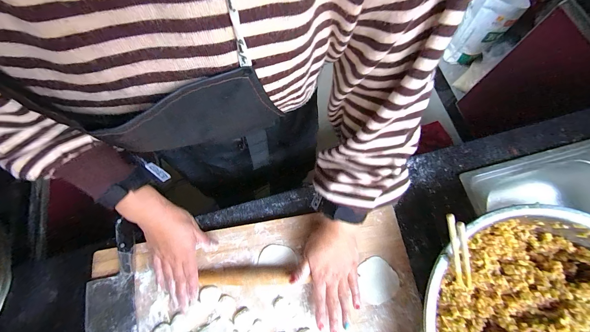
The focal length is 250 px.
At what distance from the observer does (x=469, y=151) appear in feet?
1.76

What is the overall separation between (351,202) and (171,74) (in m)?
0.24

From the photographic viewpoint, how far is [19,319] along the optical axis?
45.6 centimetres

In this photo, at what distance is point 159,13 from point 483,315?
21.10 inches

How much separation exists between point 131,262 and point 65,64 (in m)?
0.39

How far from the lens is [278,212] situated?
493 mm

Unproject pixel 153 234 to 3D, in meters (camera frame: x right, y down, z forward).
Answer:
(-0.217, 0.105, 0.388)

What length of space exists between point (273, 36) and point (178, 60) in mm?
65

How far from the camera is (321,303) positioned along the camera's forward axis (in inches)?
15.63

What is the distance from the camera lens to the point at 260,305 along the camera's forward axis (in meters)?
0.42

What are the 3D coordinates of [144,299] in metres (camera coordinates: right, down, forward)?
(-0.253, 0.225, 0.426)

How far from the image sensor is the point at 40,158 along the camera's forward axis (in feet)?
0.95

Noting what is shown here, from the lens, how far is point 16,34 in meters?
0.14

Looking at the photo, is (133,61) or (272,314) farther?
(272,314)

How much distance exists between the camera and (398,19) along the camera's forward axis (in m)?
0.18

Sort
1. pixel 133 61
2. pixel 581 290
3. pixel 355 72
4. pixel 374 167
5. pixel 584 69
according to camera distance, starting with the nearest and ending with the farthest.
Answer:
pixel 133 61 → pixel 355 72 → pixel 374 167 → pixel 581 290 → pixel 584 69

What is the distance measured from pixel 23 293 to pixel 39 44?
591mm

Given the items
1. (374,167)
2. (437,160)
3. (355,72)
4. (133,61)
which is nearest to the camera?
(133,61)

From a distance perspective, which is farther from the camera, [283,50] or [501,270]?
[501,270]

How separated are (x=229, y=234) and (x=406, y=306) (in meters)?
0.33

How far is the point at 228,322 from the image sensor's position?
41.1 cm

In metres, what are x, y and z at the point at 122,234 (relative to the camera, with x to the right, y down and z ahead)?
(-0.301, 0.120, 0.441)

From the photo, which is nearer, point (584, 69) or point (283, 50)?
point (283, 50)
